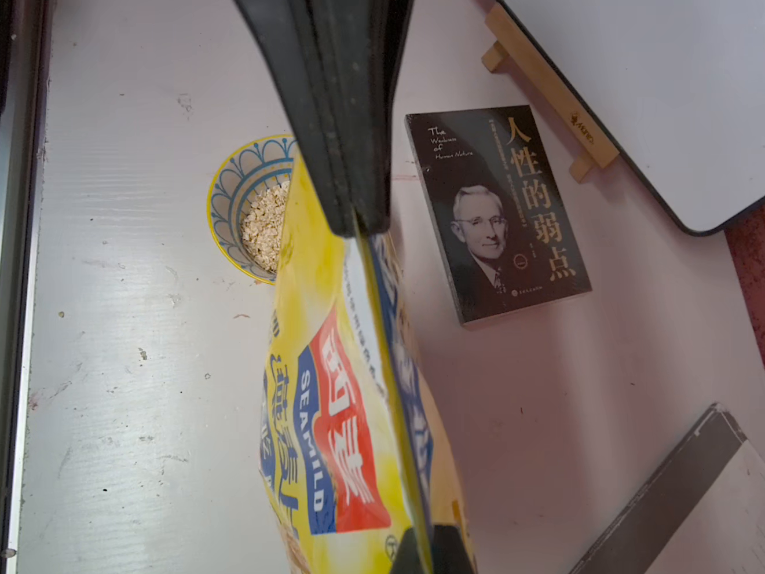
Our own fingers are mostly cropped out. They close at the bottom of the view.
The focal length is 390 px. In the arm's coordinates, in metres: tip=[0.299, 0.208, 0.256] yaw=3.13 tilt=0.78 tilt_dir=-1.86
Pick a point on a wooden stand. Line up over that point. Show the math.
Wooden stand: at (551, 89)
Spot straight below the gripper: (350, 479)
Offset right in the image ≈ 0.175 m
Offset up in the image ≈ 0.353 m
Image right, in the arm's axes = (cos(yaw), sin(yaw)) = (cos(3.13), sin(3.13)) = (-1.000, 0.012)
Image up, in the arm's axes = (-sin(yaw), cos(yaw)) = (-0.012, -1.000)
Move = offset right · image right + offset up · image up = 0.175 · (-1.000, 0.012) + 0.353 · (-0.012, -1.000) = (-0.179, -0.351) m
New position = tip + move = (0.299, 0.208) + (-0.179, -0.351) = (0.120, -0.143) m
Length of the move = √((-0.179)² + (-0.351)²) = 0.394 m
Lined up before moving (within 0.02 m)? 0.394 ≥ 0.02, so no
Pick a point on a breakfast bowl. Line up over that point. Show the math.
Breakfast bowl: at (225, 186)
Spot straight below the gripper: (350, 479)
Offset right in the image ≈ -0.110 m
Offset up in the image ≈ 0.200 m
Image right, in the arm's axes = (cos(yaw), sin(yaw)) = (cos(3.13), sin(3.13)) = (-1.000, 0.012)
Image up, in the arm's axes = (-sin(yaw), cos(yaw)) = (-0.012, -1.000)
Move = offset right · image right + offset up · image up = -0.110 · (-1.000, 0.012) + 0.200 · (-0.012, -1.000) = (0.108, -0.201) m
New position = tip + move = (0.299, 0.208) + (0.108, -0.201) = (0.407, 0.007) m
Length of the move = √(0.108² + (-0.201)²) = 0.228 m
Lined up before moving (within 0.02 m)? 0.228 ≥ 0.02, so no
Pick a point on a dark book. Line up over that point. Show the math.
Dark book: at (497, 210)
Spot straight below the gripper: (350, 479)
Offset right in the image ≈ 0.130 m
Offset up in the image ≈ 0.240 m
Image right, in the arm's axes = (cos(yaw), sin(yaw)) = (cos(3.13), sin(3.13)) = (-1.000, 0.012)
Image up, in the arm's axes = (-sin(yaw), cos(yaw)) = (-0.012, -1.000)
Move = offset right · image right + offset up · image up = 0.130 · (-1.000, 0.012) + 0.240 · (-0.012, -1.000) = (-0.133, -0.238) m
New position = tip + move = (0.299, 0.208) + (-0.133, -0.238) = (0.166, -0.030) m
Length of the move = √((-0.133)² + (-0.238)²) = 0.273 m
Lined up before moving (within 0.02 m)? 0.273 ≥ 0.02, so no
